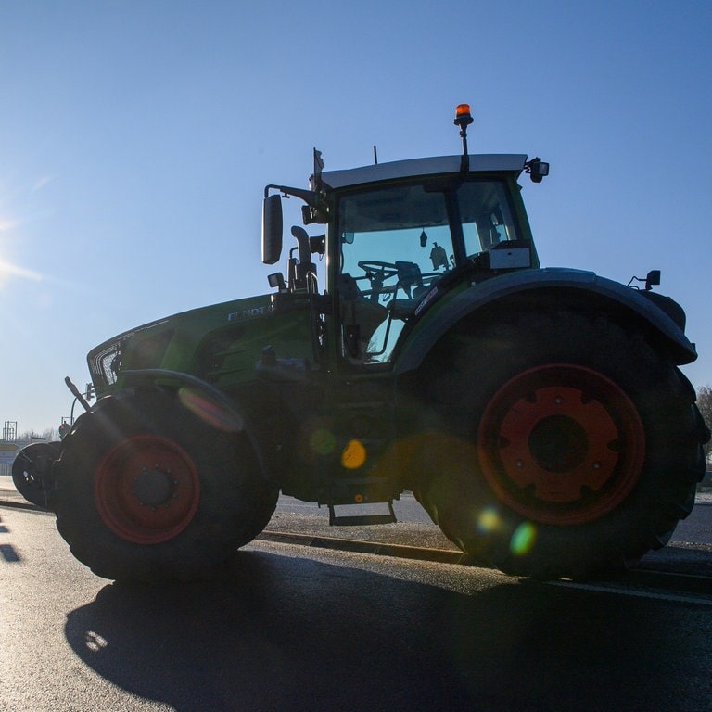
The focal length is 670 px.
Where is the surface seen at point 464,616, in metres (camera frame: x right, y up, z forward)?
(0.58, -1.41, 3.62)

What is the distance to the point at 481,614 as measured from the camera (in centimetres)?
365

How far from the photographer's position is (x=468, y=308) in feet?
12.5

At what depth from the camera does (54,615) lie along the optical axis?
4.02m

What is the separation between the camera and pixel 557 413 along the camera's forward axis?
370 cm

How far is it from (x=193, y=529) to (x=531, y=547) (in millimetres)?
2142

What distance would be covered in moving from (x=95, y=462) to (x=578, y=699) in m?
3.40

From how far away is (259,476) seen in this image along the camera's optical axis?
4.59 m

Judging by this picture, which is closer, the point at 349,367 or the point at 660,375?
the point at 660,375

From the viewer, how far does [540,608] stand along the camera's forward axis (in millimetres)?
3738

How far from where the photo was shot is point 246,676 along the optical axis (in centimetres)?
286

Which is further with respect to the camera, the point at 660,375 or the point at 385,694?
the point at 660,375

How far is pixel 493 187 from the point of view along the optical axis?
4684 millimetres

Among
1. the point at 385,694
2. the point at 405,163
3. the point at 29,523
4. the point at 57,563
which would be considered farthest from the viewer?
the point at 29,523

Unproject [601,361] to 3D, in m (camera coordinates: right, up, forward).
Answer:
(1.34, -0.03, 3.67)

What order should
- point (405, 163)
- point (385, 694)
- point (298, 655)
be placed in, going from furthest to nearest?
point (405, 163) > point (298, 655) > point (385, 694)

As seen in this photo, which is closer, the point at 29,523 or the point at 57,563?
the point at 57,563

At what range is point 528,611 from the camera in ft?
12.1

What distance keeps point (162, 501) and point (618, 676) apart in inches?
116

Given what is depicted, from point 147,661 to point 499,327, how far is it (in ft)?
8.18

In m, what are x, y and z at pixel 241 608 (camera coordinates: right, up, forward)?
(-0.69, -1.51, 4.02)

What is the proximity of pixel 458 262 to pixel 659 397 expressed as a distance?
1.62 m

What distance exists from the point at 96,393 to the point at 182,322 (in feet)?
4.76
